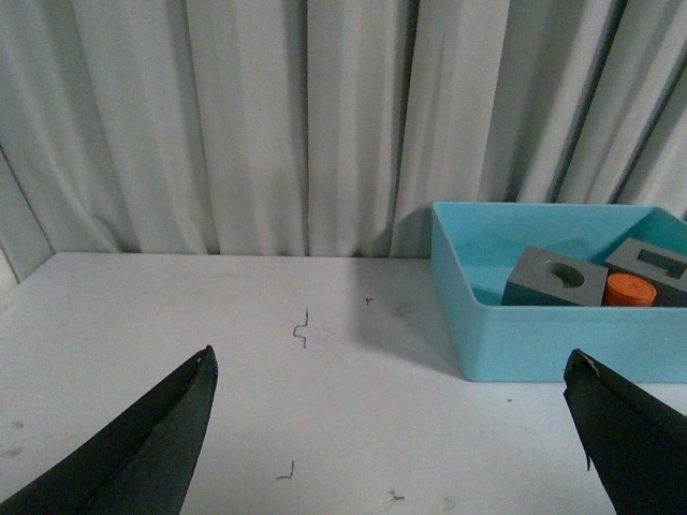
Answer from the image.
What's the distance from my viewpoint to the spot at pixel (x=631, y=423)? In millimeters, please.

79

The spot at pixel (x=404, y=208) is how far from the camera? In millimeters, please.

591

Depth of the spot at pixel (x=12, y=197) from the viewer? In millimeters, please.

575

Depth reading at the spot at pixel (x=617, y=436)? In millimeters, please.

82

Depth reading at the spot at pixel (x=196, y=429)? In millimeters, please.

89

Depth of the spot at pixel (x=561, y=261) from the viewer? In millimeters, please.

481

